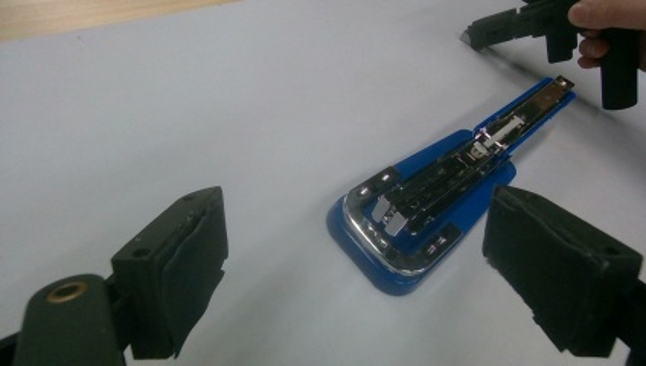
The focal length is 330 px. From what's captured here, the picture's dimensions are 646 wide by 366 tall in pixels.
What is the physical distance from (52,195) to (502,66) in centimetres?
37.0

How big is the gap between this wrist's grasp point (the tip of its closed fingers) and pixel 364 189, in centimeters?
5.9

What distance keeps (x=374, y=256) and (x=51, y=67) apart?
219mm

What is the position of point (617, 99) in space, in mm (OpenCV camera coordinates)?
(254, -72, 284)

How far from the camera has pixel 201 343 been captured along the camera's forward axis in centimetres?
12.9

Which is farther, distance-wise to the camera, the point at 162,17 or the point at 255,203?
the point at 162,17

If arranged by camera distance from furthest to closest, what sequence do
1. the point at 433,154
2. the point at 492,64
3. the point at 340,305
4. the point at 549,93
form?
1. the point at 492,64
2. the point at 549,93
3. the point at 433,154
4. the point at 340,305

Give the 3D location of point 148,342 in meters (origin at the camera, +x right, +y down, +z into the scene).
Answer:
(-0.036, 0.032, 0.067)

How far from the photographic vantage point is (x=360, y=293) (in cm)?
15.5

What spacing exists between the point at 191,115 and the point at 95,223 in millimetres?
82

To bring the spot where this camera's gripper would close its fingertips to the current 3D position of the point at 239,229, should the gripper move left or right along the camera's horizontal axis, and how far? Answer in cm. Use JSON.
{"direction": "left", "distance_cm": 5.0}

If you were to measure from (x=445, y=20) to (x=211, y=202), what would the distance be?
0.372 m

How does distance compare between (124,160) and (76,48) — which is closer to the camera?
(124,160)

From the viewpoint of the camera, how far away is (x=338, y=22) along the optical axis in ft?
1.013

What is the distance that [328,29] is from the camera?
29.6 cm

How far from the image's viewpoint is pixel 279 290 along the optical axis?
14.8 centimetres

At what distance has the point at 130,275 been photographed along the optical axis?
6.3 centimetres

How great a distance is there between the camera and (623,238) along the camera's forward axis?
0.215 m

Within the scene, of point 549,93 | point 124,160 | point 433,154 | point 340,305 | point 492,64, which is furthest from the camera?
point 492,64

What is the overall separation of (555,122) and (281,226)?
261mm

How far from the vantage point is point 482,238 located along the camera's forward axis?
7.51 inches

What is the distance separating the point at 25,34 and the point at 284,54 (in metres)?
0.188

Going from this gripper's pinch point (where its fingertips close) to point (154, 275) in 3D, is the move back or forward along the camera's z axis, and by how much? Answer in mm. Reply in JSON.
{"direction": "back", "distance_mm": 50}

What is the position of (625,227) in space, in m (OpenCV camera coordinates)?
(0.204, 0.030, 0.222)

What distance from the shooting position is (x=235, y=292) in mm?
144

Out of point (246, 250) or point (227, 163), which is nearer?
point (246, 250)

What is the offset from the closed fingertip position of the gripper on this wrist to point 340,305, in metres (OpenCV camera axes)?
(-0.002, 0.048, 0.037)
